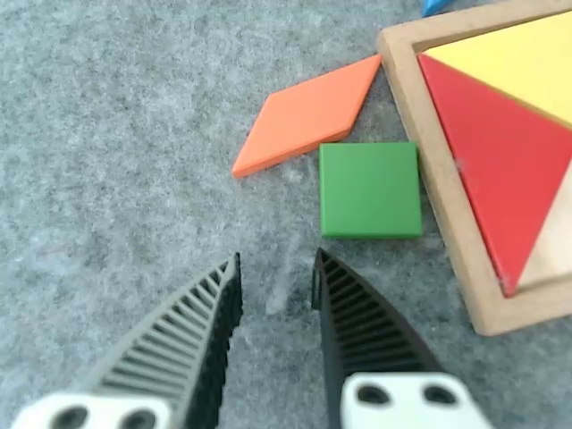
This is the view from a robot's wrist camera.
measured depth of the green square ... 14.4 centimetres
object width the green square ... 3.4 centimetres
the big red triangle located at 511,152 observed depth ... 14.9 centimetres
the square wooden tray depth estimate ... 13.9 centimetres
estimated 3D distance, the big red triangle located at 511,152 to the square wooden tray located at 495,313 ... 5.8 centimetres
